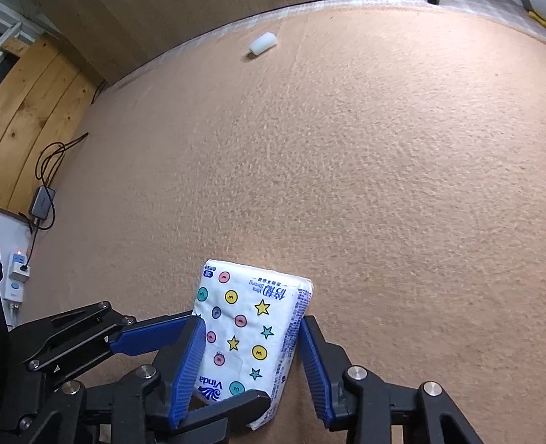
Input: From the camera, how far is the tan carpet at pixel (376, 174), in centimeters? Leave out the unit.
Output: 14.1
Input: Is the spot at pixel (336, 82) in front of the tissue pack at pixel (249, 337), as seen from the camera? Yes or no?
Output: no
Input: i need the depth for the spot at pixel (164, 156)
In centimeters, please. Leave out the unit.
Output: 23.5
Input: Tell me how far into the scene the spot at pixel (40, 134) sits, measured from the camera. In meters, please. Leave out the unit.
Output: 0.410
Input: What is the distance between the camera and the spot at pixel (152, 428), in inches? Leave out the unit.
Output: 2.1
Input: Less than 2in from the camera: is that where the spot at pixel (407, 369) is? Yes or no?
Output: no
